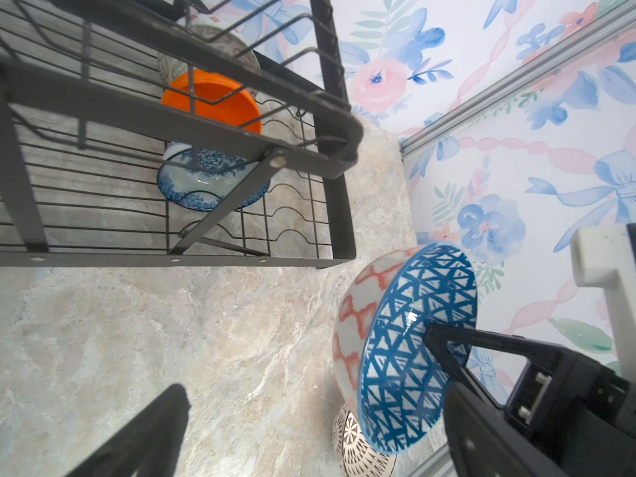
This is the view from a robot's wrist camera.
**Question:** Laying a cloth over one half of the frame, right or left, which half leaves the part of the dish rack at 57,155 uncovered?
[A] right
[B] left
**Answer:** [A] right

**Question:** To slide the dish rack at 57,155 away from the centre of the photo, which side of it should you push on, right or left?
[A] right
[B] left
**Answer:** [A] right

